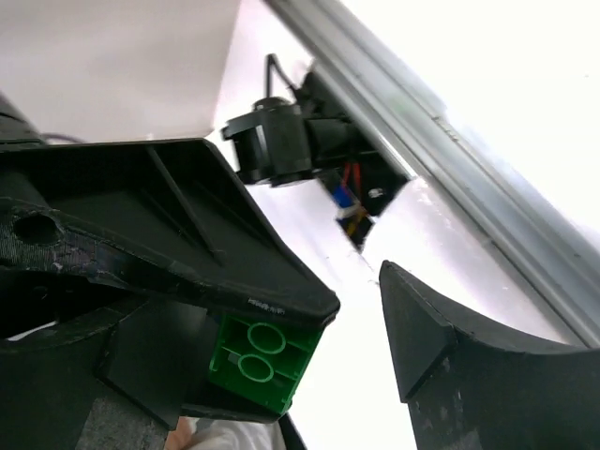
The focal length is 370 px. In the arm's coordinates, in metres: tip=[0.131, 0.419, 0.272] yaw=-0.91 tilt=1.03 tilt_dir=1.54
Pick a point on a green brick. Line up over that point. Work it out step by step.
Green brick: at (261, 358)
Spot straight below the gripper: (548, 191)
Gap right in the image ≈ 0.025 m (measured in the arm's xy plane; from this camera angle, the point appears left of the landing spot)
Gap up in the image ≈ -0.014 m
Image right, in the arm's axes = (cos(yaw), sin(yaw)) = (cos(-0.91), sin(-0.91)) = (0.614, -0.790)
Image up, in the arm's axes = (-sin(yaw), cos(yaw)) = (0.790, 0.614)
Move = gap right × image right + gap up × image up = 0.025 × (0.614, -0.790) + (-0.014) × (0.790, 0.614) = (0.004, -0.028) m
New position = tip + move = (0.131, 0.419) + (0.004, -0.028) = (0.135, 0.391) m
Distance to move = √(0.004² + (-0.028)²) = 0.028 m
Lined up to begin with (within 0.02 m)? 0.028 ≥ 0.02, so no
